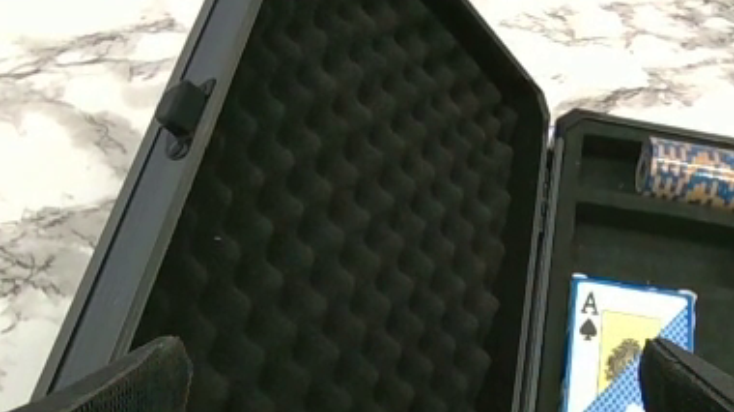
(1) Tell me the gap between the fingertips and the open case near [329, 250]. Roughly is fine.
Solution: About 18 cm
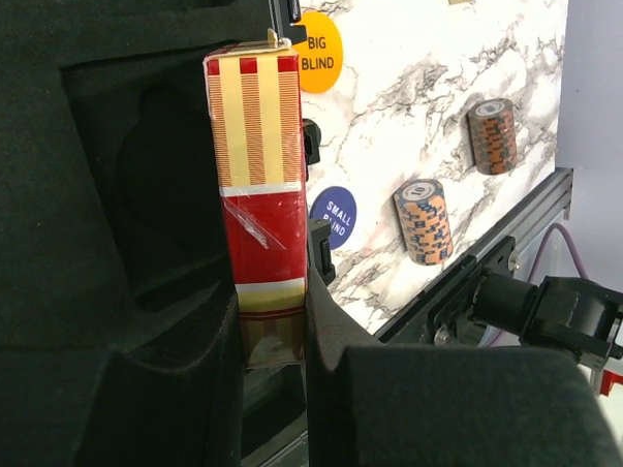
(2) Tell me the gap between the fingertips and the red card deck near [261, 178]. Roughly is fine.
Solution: About 6 cm
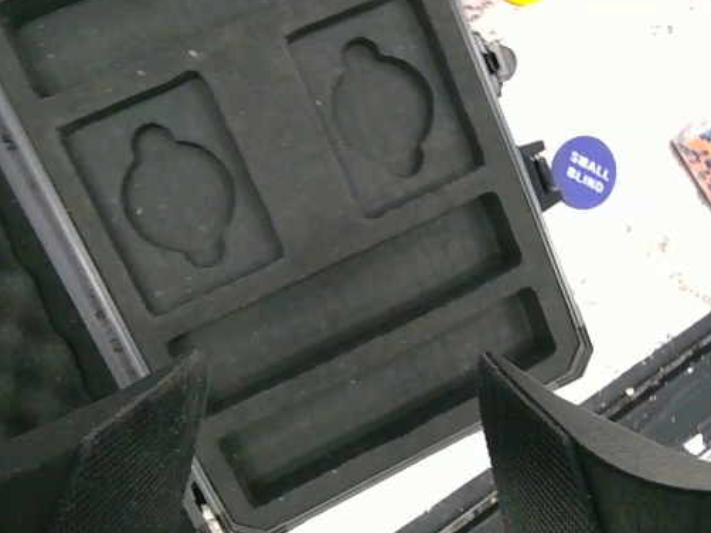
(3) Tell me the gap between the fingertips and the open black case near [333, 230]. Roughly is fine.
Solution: About 12 cm
